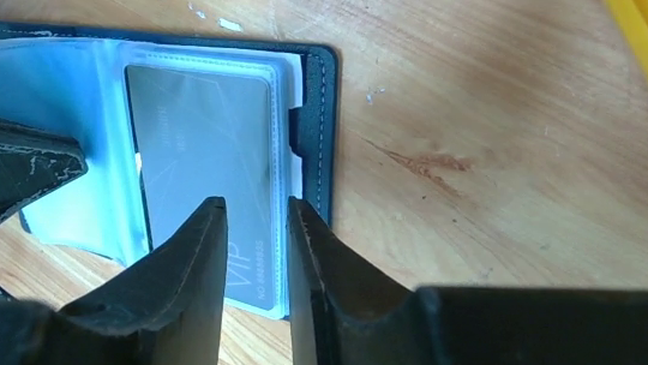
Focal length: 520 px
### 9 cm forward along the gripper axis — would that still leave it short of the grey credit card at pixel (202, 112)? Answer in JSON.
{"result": false}

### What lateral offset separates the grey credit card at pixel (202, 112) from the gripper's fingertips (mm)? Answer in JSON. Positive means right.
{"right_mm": -12}

